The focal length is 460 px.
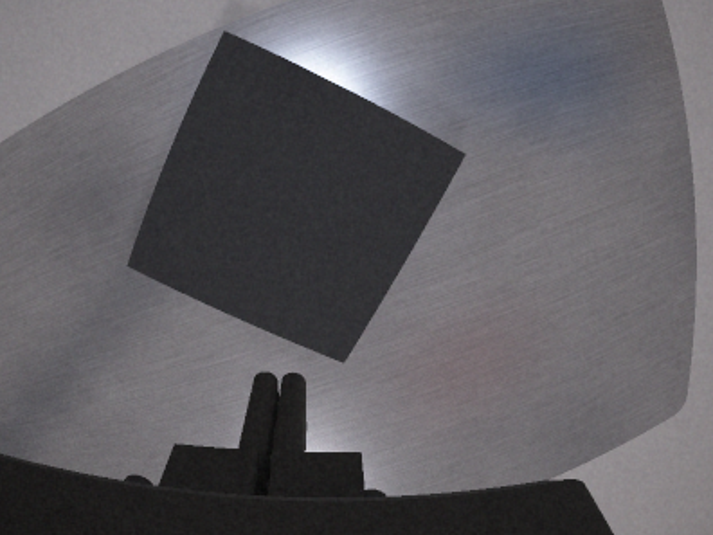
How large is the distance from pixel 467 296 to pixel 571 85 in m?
0.086

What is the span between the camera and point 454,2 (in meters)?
0.129

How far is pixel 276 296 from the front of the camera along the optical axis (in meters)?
0.153

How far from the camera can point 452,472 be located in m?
0.202

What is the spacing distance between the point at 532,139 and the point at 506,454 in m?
0.145

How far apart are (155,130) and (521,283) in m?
0.141

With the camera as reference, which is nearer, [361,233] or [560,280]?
[361,233]

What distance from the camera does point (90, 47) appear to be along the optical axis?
123mm

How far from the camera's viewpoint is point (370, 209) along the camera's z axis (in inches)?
5.70

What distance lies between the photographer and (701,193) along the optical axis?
16.2 cm

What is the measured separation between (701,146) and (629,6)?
69 millimetres

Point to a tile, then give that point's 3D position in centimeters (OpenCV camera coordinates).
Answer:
[288, 199], at (-2.1, -2.1, 14.1)

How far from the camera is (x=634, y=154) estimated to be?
15.3 cm

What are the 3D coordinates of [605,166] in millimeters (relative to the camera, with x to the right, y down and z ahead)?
(95, -37, 154)

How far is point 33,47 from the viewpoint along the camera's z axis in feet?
0.390

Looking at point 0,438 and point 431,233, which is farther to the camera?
point 0,438

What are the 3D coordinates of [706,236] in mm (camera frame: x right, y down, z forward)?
(163, -11, 171)
